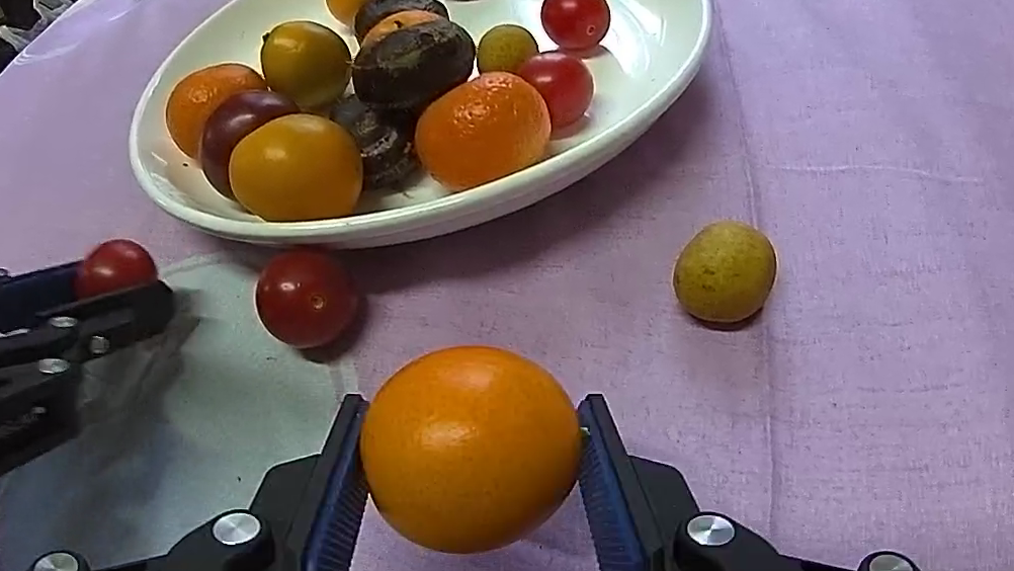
In image coordinates where y increases downward, which object has the smaller y value: the dark wrinkled fruit at (x=424, y=60) or the yellow-green fruit at (x=728, y=265)? Format: JSON -> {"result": "the dark wrinkled fruit"}
Would it be false to say the dark wrinkled fruit at (x=424, y=60) is to the right of the yellow-green fruit at (x=728, y=265) from the camera's view? Format: JSON -> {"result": "yes"}
If the camera image were flipped horizontally, on which side of the dark wrinkled fruit at (x=424, y=60) would the yellow-green fruit at (x=728, y=265) appear, left or right? Format: JSON -> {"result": "left"}
If the gripper ignored the item closer to the image's top edge, which of the yellow-green fruit at (x=728, y=265) or the dark wrinkled fruit at (x=424, y=60) would it pick? Format: JSON -> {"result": "the yellow-green fruit"}
